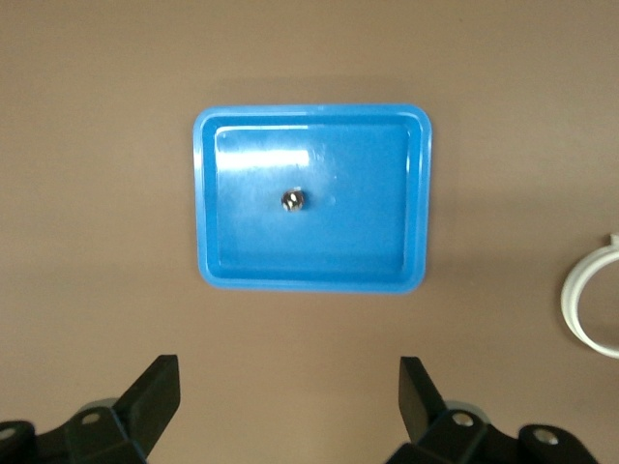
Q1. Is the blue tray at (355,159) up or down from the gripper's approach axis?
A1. Up.

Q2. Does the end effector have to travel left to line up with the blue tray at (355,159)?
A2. No.

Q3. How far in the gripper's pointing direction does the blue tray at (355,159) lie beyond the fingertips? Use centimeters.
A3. About 39.7 cm.

